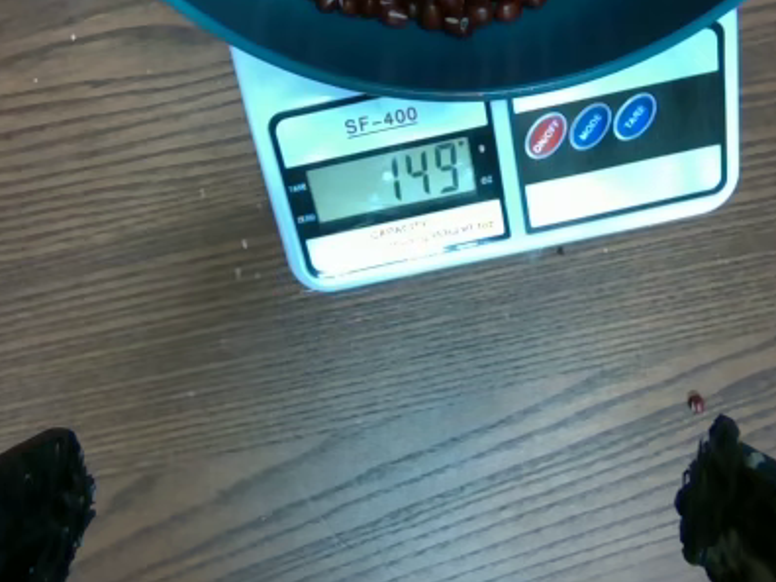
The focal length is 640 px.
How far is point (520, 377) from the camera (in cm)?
24.1
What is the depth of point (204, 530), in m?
0.252
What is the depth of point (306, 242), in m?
0.210
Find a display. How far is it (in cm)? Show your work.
Pixel: (422, 173)
Opposite edges: (313, 195), (470, 164)
Apparent size = sqrt((470 - 313)^2 + (195 - 164)^2) = 160 px
True size: about 5.2 cm
Depth = focal length * true size / apparent size = 640 * 5.2 / 160 = 20.8 cm
